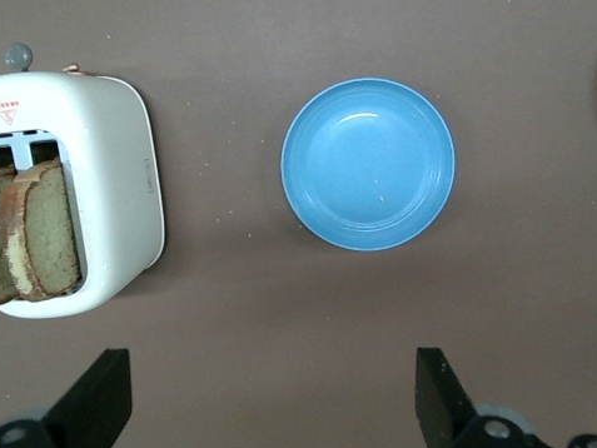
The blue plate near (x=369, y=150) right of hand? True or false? true
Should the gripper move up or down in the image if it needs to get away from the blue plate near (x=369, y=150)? down
